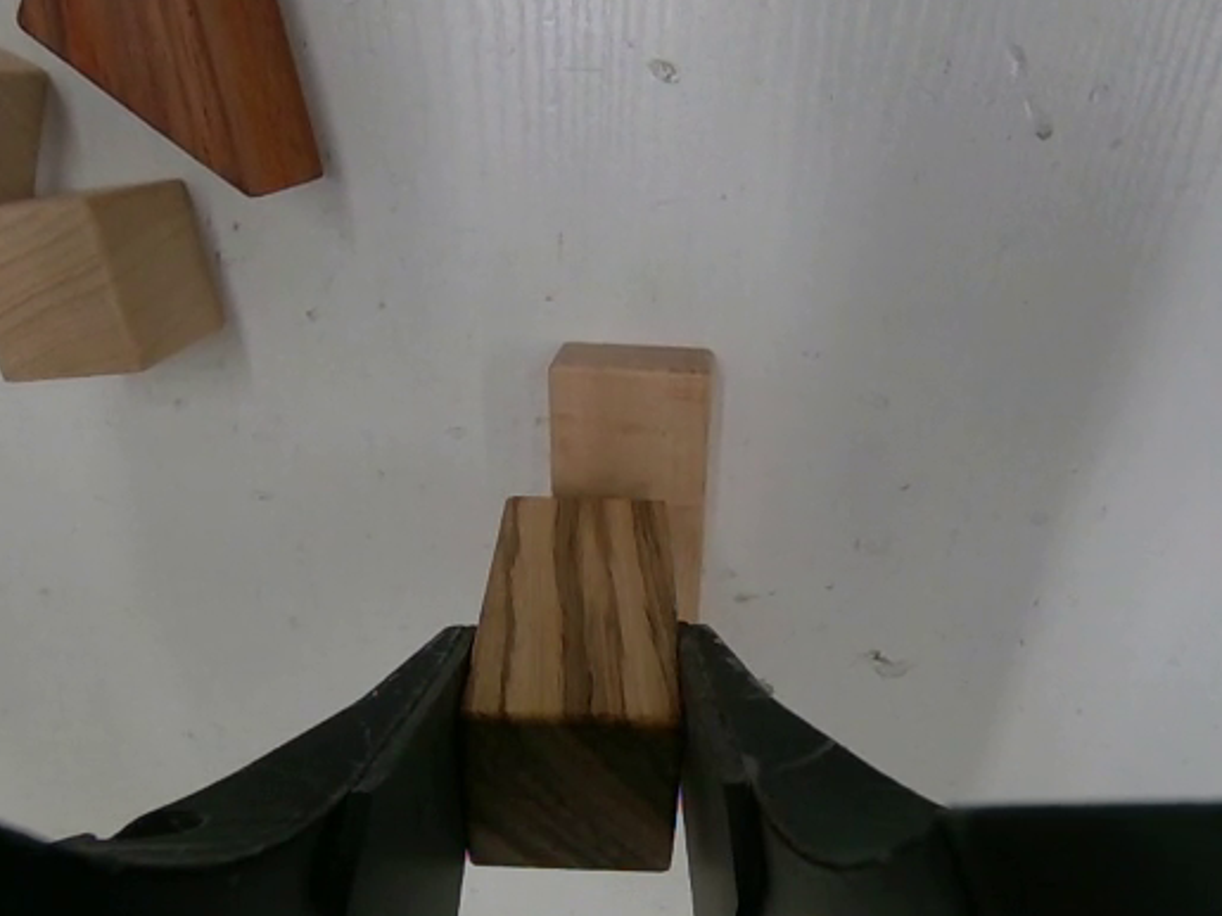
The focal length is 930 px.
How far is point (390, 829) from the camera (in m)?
0.089
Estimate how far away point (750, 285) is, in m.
0.172
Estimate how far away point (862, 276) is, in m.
0.168
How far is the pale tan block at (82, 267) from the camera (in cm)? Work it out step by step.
Physical size ~ 3.0 cm
Edge pixels: (69, 195), (102, 373)
Size in the image = sqrt((102 - 69)**2 + (373 - 195)**2) = 181 px
Depth = focal length * physical size / size in the image = 930 * 3.0 / 181 = 15.4 cm
